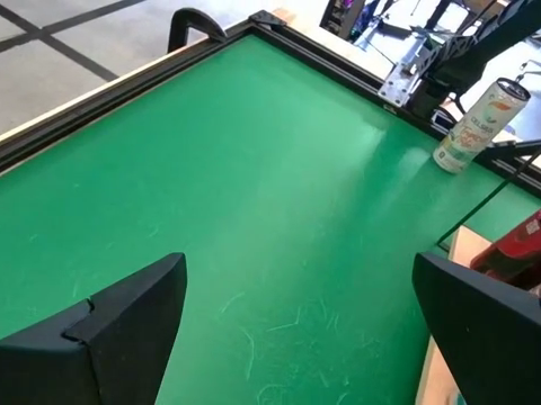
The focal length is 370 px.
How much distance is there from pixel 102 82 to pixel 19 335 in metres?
1.929

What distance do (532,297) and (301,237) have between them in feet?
1.205

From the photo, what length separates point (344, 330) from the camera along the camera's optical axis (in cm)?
38.0

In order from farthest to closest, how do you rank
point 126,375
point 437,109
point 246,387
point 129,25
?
1. point 129,25
2. point 437,109
3. point 246,387
4. point 126,375

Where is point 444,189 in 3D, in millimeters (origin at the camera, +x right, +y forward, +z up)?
(282, 592, 21)

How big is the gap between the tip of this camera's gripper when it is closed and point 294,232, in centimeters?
33.7

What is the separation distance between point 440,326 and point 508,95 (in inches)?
21.64

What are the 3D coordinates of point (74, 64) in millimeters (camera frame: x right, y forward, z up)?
(-952, 1760, 672)

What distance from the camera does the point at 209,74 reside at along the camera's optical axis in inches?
23.60

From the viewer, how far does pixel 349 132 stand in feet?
2.017

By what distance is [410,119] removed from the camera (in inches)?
26.98

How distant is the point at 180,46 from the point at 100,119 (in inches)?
10.34

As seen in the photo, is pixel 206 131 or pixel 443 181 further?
pixel 443 181

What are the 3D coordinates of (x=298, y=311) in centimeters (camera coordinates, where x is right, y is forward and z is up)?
(2.9, 37.9, -11.3)

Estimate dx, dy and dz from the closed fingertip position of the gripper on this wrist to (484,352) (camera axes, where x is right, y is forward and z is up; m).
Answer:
(0.037, -0.032, -0.012)

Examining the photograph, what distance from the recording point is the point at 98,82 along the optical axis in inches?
67.81

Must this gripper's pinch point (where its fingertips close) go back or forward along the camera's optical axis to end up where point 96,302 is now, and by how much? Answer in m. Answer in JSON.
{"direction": "back", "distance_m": 0.037}

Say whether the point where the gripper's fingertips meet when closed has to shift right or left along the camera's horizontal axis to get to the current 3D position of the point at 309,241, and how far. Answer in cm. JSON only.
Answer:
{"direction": "right", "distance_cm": 3.8}

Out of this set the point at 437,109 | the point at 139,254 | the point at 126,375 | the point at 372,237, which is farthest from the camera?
the point at 437,109

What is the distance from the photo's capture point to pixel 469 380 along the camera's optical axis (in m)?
0.082

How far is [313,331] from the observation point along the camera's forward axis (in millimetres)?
370

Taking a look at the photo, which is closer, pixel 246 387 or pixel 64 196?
pixel 246 387

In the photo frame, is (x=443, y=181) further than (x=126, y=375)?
Yes

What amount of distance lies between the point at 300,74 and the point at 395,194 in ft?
0.970

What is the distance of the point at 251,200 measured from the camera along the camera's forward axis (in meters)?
0.456

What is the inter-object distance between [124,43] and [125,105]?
5.803 ft

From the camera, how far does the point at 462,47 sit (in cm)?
55.4
